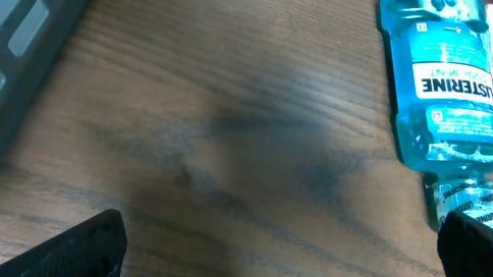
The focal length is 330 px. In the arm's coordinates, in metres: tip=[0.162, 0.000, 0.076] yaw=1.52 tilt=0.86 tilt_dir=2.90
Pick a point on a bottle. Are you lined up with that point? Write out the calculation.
Bottle: pixel (448, 91)
Going straight down, the gripper lands at: (239, 237)
Offset right in the image ≈ 0.117 m
Offset up in the image ≈ 0.083 m
Image right, in the arm's axes = (cos(yaw), sin(yaw)) = (cos(1.52), sin(1.52)) = (0.051, 0.999)
Image up, in the arm's axes = (-sin(yaw), cos(yaw)) = (-0.999, 0.051)
Move = offset right × image right + offset up × image up = 0.117 × (0.051, 0.999) + 0.083 × (-0.999, 0.051) = (-0.077, 0.121) m
New position = tip + move = (0.162, 0.000) + (-0.077, 0.121) = (0.085, 0.121) m
Distance to move = √((-0.077)² + 0.121²) = 0.143 m
Lined up (within 0.02 m)? 0.143 ≥ 0.02, so no
